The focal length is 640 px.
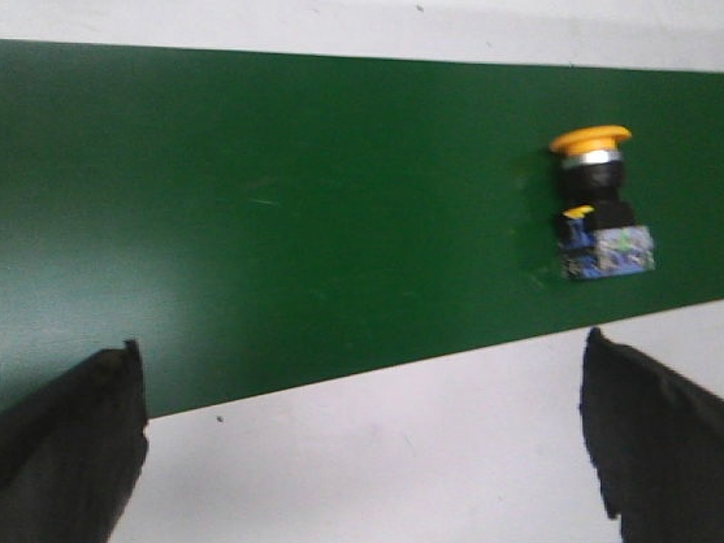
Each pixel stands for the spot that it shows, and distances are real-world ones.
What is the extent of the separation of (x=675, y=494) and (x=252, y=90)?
0.800ft

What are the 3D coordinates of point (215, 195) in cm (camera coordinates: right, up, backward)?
(-6.2, 3.2, -26.6)

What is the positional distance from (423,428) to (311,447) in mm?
65

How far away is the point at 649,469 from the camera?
8.6 centimetres

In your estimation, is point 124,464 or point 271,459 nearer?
point 124,464

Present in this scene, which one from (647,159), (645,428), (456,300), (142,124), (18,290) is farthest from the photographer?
(647,159)

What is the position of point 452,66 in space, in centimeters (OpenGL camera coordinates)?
(4.8, 10.7, -32.9)

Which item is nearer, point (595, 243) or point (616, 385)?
point (616, 385)

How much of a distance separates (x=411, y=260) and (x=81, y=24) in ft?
0.661

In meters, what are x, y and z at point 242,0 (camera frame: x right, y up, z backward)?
(-0.067, 0.152, -0.354)

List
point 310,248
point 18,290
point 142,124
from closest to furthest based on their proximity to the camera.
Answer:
point 18,290
point 142,124
point 310,248

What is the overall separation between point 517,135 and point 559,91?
0.137ft

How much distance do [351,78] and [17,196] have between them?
154mm

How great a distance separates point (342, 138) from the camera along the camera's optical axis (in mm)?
296

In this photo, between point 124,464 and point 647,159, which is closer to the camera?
point 124,464

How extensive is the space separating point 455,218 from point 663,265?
0.124 metres

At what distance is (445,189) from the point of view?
0.315 m

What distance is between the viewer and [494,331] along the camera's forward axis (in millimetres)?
313

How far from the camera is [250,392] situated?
261mm

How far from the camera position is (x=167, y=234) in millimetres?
255

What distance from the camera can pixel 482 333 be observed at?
31.0cm

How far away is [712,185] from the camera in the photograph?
14.97 inches

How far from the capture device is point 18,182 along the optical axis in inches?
9.25
